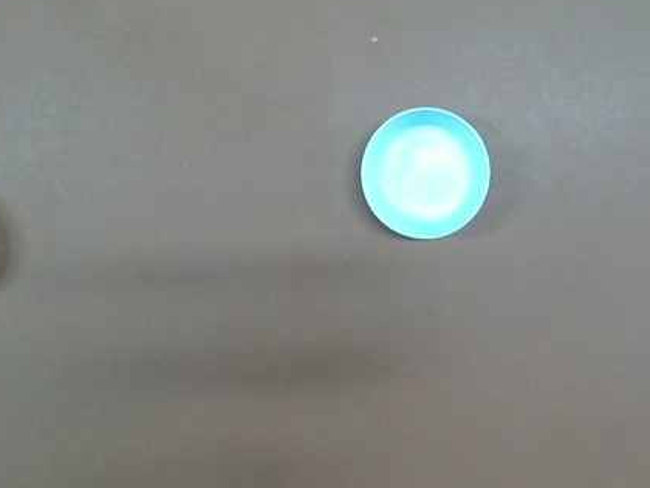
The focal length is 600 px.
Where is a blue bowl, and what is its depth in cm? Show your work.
Location: (426, 174)
Edges: (379, 128), (471, 220)
Apparent span = √((471 − 379)² + (220 − 128)²) = 130 px
Physical span ≈ 12.4 cm
Distance from the camera = focal length × physical span / apparent span = 600 × 12.4 / 130 = 57.2 cm
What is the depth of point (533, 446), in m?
0.65
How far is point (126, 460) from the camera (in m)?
0.68
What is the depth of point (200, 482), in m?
0.68
